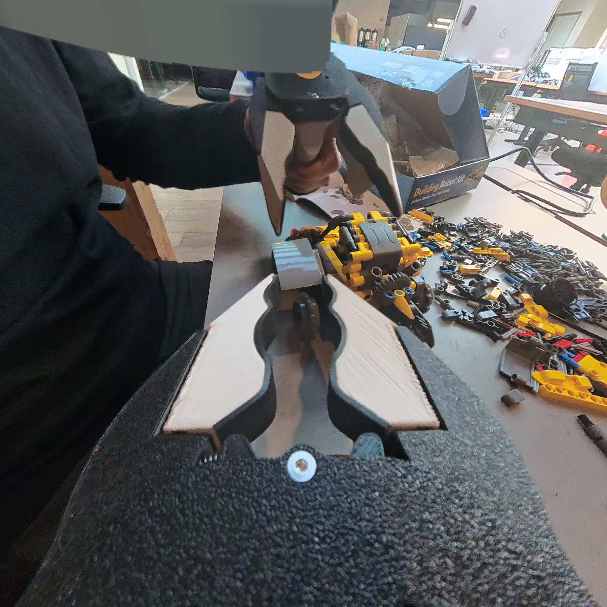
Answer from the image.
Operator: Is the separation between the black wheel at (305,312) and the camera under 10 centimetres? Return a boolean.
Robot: false
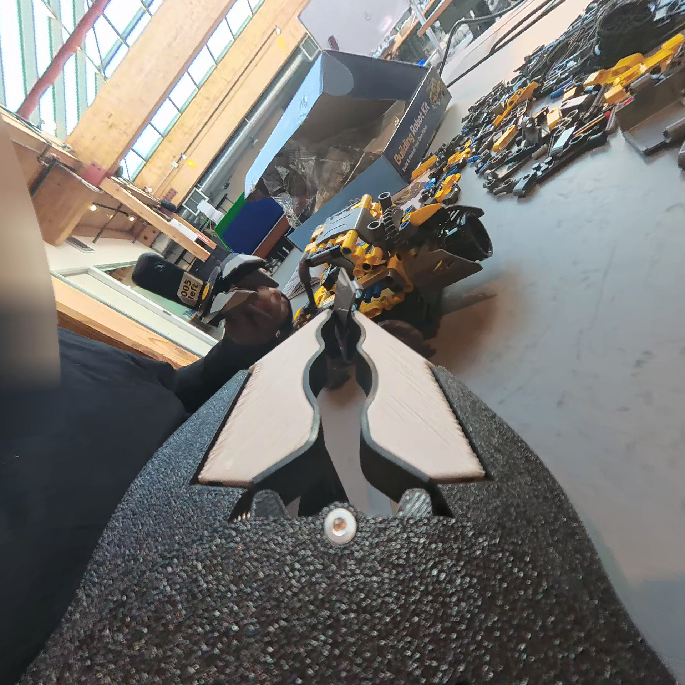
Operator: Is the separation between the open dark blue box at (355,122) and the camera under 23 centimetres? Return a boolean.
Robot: false
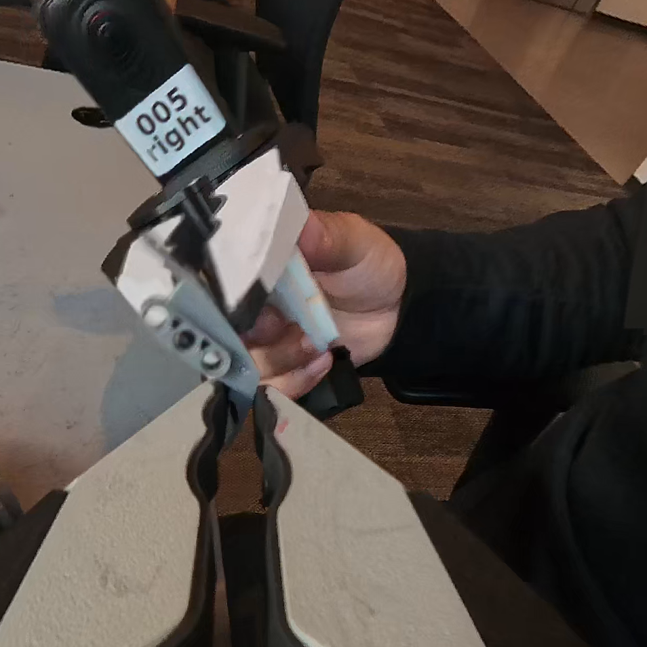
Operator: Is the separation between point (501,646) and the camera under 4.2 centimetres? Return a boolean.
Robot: false
